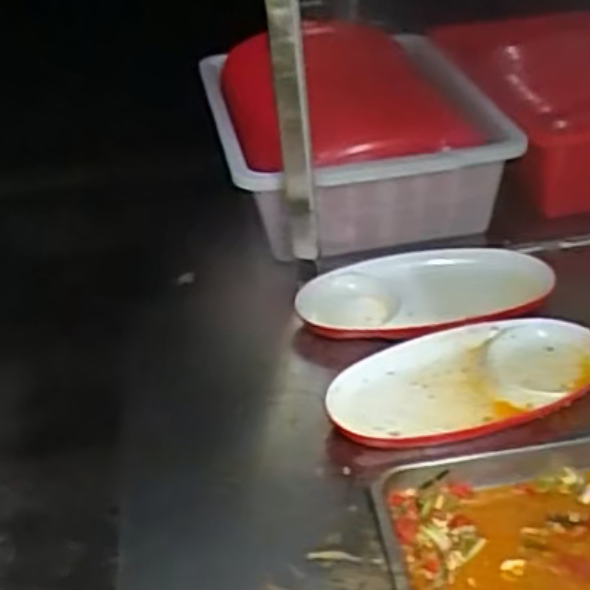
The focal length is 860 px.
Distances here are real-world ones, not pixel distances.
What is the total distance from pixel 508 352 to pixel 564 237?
0.30m

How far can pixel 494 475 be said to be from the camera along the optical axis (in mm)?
878

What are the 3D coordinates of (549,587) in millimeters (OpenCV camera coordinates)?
(236, 272, 758)

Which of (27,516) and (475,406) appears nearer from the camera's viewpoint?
(475,406)

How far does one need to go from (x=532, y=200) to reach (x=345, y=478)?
628 millimetres

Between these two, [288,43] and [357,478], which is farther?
[288,43]

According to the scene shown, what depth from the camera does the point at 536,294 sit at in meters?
1.10

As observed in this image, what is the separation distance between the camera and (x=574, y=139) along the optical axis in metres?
1.17

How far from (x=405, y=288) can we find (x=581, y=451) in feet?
1.18

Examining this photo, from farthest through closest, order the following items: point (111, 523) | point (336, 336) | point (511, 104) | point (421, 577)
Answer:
1. point (111, 523)
2. point (511, 104)
3. point (336, 336)
4. point (421, 577)

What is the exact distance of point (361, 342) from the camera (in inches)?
41.11

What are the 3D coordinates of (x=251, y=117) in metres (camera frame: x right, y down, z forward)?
(-0.070, -0.301, 1.531)

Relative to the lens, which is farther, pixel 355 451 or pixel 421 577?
pixel 355 451

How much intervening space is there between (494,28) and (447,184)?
428 millimetres

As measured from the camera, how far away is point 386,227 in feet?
4.16

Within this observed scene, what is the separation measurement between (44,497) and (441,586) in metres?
1.37

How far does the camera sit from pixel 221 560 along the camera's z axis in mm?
806

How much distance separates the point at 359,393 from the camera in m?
0.98

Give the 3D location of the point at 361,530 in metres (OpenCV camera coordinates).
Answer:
(0.063, 0.227, 0.806)

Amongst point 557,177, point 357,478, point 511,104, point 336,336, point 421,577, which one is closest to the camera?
point 421,577

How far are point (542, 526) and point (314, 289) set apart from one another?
45.1cm

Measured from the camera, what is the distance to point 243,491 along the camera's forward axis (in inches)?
34.70

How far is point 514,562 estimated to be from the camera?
798 mm
